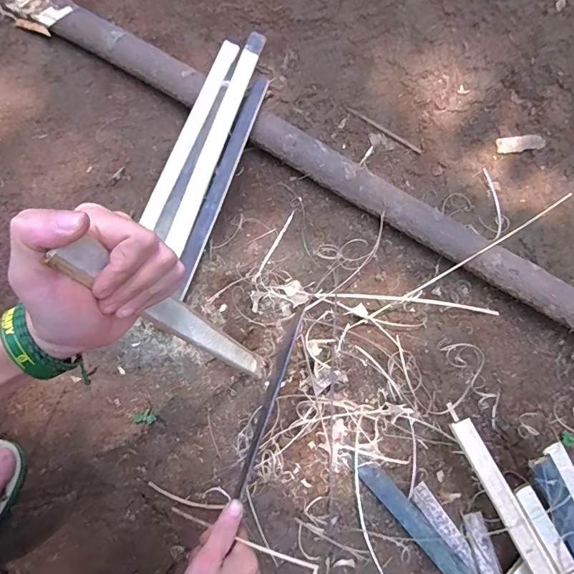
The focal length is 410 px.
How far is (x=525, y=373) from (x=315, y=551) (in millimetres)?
410

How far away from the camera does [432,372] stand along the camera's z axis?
63.6cm

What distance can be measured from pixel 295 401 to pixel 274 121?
17.39 inches

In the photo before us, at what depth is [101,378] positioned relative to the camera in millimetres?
594

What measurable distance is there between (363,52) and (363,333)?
0.527 meters

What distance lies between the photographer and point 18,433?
57.6 centimetres

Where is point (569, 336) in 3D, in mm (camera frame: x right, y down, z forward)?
(448, 78, 656)

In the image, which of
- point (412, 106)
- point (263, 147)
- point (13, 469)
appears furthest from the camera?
point (412, 106)

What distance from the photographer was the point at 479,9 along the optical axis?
806 millimetres

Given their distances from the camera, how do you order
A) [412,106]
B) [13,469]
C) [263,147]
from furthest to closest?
[412,106], [263,147], [13,469]

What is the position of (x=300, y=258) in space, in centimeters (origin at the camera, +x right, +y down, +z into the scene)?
(2.3, -4.6, 66.6)

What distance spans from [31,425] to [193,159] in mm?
451

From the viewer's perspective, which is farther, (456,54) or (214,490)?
(456,54)

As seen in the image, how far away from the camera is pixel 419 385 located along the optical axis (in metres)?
0.631

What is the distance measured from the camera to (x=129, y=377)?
599 mm

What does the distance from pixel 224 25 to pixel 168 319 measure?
2.287 ft

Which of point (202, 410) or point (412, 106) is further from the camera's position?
point (412, 106)

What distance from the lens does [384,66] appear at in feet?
2.510

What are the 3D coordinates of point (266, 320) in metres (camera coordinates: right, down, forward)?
(-0.031, 0.052, 0.631)

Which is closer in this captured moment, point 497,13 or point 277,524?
point 277,524

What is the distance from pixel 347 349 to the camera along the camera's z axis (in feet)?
2.049

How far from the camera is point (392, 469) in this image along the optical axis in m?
0.610

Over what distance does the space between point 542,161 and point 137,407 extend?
0.788 meters
